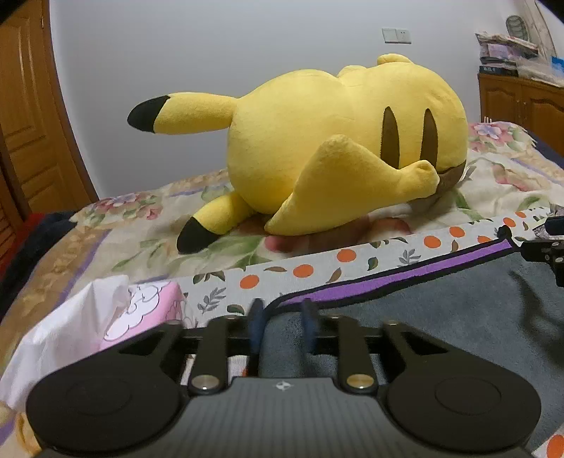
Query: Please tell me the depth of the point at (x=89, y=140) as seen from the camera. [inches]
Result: 46.7
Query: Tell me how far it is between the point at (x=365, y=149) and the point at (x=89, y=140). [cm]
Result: 167.8
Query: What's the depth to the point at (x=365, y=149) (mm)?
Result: 237
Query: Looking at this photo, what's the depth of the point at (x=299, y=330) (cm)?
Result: 19.0
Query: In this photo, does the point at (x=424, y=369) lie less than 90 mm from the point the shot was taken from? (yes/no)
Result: yes
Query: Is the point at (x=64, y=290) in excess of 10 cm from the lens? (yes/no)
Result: yes
